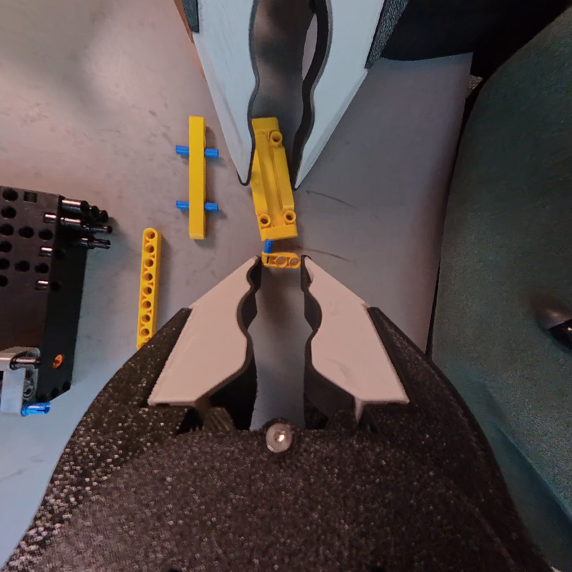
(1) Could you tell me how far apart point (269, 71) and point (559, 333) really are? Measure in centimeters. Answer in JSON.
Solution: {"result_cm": 21.5}
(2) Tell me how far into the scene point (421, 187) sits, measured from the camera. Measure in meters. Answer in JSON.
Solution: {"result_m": 0.172}
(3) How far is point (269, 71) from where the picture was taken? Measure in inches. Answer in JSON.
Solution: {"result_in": 6.0}
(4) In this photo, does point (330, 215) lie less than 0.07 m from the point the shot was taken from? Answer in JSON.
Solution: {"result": false}
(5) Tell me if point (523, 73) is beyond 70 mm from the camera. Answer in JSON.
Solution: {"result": true}
